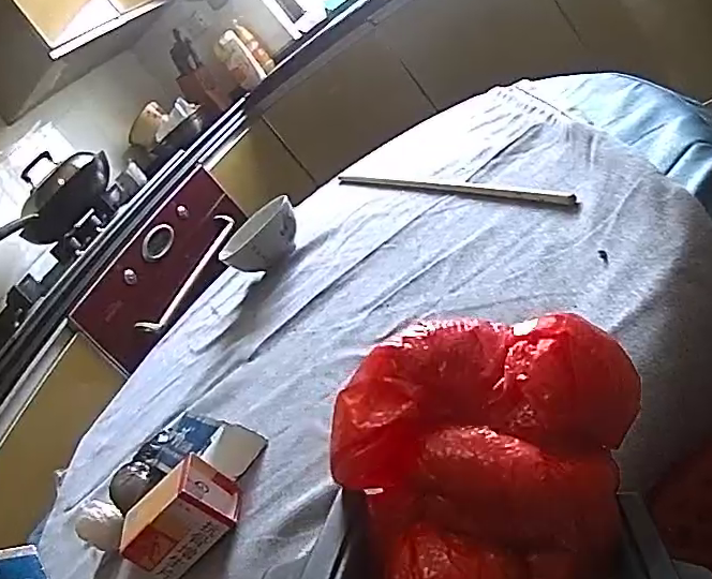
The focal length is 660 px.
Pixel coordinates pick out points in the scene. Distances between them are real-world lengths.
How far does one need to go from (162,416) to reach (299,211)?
39.2 centimetres

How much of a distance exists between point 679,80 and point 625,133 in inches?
49.88

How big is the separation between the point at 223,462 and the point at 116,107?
2.099 metres

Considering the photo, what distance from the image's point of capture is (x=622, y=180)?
38.1cm

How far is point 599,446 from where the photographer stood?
0.104m

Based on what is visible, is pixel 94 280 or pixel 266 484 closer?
pixel 266 484

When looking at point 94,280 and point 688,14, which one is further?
point 688,14

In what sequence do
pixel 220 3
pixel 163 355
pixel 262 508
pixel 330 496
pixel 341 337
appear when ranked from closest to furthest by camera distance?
pixel 330 496 → pixel 262 508 → pixel 341 337 → pixel 163 355 → pixel 220 3

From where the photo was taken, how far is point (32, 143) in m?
1.885

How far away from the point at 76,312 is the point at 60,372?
0.123 m

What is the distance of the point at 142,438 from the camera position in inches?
28.66

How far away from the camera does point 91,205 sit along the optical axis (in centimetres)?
154.2

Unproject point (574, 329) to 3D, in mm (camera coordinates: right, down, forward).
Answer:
(37, 7, 109)

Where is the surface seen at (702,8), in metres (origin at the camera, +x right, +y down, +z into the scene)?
(0.823, -0.723, 1.367)

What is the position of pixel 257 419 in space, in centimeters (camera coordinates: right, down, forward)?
(-8.3, 10.5, 53.4)

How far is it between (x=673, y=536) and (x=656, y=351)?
0.094 meters

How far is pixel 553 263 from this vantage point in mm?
400

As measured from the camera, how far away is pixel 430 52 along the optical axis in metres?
1.644

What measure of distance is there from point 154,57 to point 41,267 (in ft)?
3.664

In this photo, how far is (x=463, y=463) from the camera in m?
0.101

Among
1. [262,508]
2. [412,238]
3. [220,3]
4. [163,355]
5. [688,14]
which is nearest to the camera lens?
[262,508]

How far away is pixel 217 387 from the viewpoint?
0.669m

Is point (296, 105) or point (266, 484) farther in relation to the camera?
point (296, 105)
